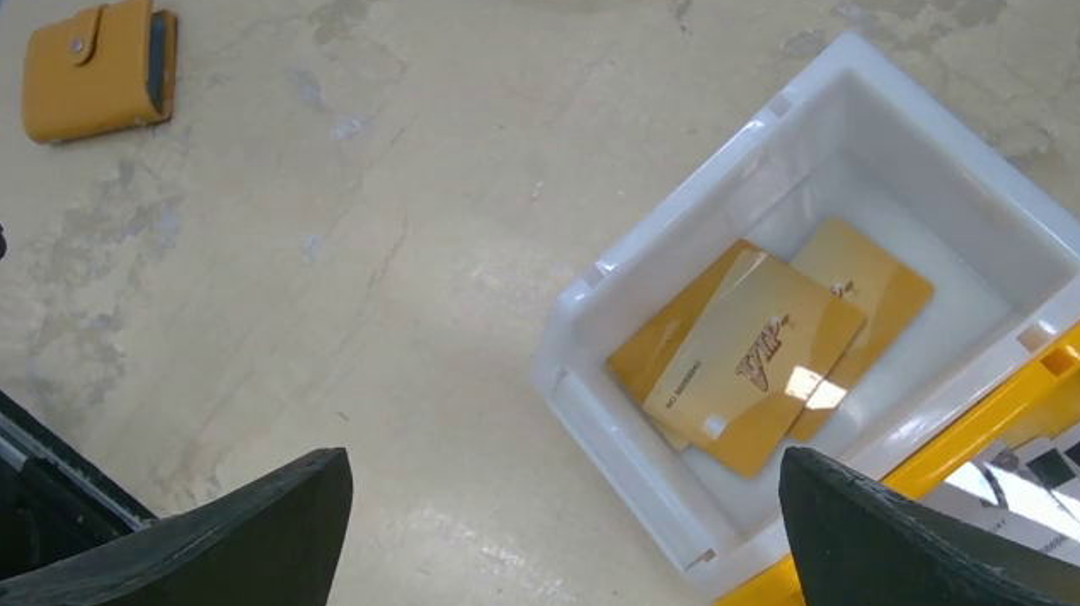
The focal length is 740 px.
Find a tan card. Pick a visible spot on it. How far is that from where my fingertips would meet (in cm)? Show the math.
Where the fingertips would meet: at (561, 471), depth: about 14.8 cm
Tan card: at (775, 329), depth: about 31.8 cm
Ahead = object depth - fingertip depth = 31.8 - 14.8 = 17.0 cm
Right of the fingertips: about 9.0 cm
Down from the fingertips: about -3.1 cm
Distance = sqrt(ahead^2 + right^2 + down^2) = sqrt(17.0^2 + 9.0^2 + (-3.1)^2) = 19.5 cm
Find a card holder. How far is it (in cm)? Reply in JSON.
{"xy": [97, 84], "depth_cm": 45.1}
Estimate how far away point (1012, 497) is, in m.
0.284
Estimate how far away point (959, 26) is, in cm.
31.6
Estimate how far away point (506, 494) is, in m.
0.356
